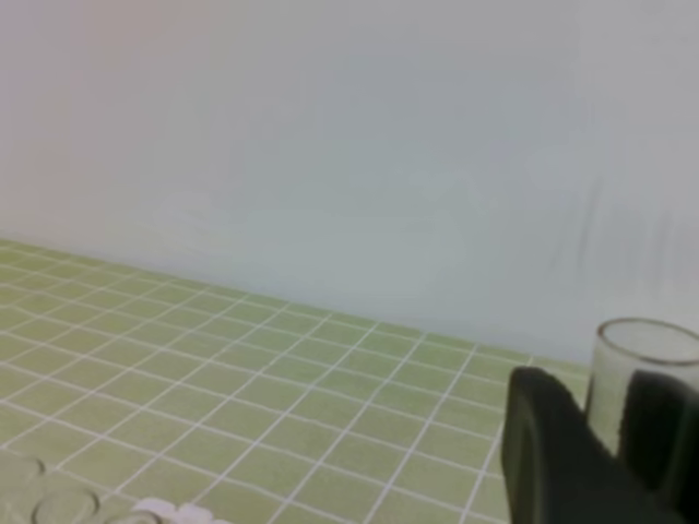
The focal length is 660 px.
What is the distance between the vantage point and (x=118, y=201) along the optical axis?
726mm

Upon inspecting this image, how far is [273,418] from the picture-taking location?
18.28 inches

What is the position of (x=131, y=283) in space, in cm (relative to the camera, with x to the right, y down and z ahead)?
(-21.5, 0.3, 69.5)

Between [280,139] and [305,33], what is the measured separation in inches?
3.74

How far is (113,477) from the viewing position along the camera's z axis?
1.309 feet

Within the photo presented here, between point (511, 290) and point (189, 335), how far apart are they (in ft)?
0.92

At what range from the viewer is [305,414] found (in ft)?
1.54

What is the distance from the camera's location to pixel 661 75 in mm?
470

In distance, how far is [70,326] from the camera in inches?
23.30

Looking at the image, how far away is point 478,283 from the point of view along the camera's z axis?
57.8cm

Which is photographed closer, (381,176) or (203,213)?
(381,176)

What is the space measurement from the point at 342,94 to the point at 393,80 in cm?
4.8

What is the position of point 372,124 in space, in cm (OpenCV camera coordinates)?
(3.0, -13.3, 57.1)

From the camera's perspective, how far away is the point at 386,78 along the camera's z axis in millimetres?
553

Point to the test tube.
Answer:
(644, 366)

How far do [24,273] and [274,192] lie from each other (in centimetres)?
29.3

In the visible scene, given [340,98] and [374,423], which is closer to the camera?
[374,423]
